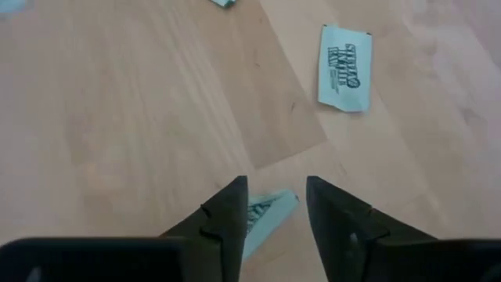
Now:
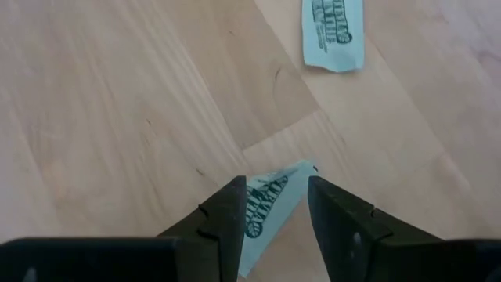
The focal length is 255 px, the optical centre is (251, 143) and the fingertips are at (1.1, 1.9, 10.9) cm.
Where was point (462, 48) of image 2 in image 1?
[450, 104]
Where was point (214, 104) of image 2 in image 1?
[236, 126]
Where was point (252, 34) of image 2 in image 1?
[275, 69]
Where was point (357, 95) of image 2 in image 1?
[360, 133]
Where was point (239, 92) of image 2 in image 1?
[258, 118]
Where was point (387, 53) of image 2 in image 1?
[389, 101]
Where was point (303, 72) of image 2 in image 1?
[316, 107]
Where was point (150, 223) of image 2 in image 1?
[166, 224]
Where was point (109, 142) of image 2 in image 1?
[139, 149]
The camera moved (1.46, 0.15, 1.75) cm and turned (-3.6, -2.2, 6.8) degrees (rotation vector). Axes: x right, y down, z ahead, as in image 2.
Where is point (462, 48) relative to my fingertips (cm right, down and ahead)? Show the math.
Same point in image 1: (450, 104)
Lens distortion: small
Without the rotation = (450, 104) rotated by (3.6, 2.2, -6.8) degrees = (462, 61)
Disparity in y = 61 - 48 = 13 px
Pixels from centre = 61 - 143 = -82 px
Depth = (focal length * move down - pixels from centre * move ahead) / disparity = (255 * 0.15 - (-82) * 1.75) / 13 = (38.25 - (-143.5)) / 13 = 181.75 / 13 = 14.0 cm
Right of the camera = (x - centre x) * depth / focal length = (462 - 251) * 14.0 / 255 = 11.6 cm
Down from the camera = (y - centre y) * depth / focal length = (48 - 143) * 14.0 / 255 = -5.2 cm
From the fingertips = (right, down, depth) - fingertips = (11.6, -5.2, 14.0) - (1.1, 1.9, 10.9) = (10.5, -7.1, 3.1) cm
Between the fingers? no
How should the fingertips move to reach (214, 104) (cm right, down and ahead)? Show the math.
Same point in image 1: (236, 126)
Lens distortion: small
Without the rotation = (236, 126) rotated by (3.6, 2.2, -6.8) degrees = (243, 111)
Disparity in x = 243 - 214 = 29 px
Pixels from centre = 243 - 251 = -8 px
Depth = (focal length * move right - pixels from centre * move ahead) / disparity = (255 * 1.46 - (-8) * 1.75) / 29 = (372.3 - (-14)) / 29 = 386.3 / 29 = 13.3 cm
Right of the camera = (x - centre x) * depth / focal length = (214 - 251) * 13.3 / 255 = -1.9 cm
Down from the camera = (y - centre y) * depth / focal length = (104 - 143) * 13.3 / 255 = -2.0 cm
From the fingertips = (right, down, depth) - fingertips = (-1.9, -2.0, 13.3) - (1.1, 1.9, 10.9) = (-3.0, -3.9, 2.4) cm
Between the fingers? no
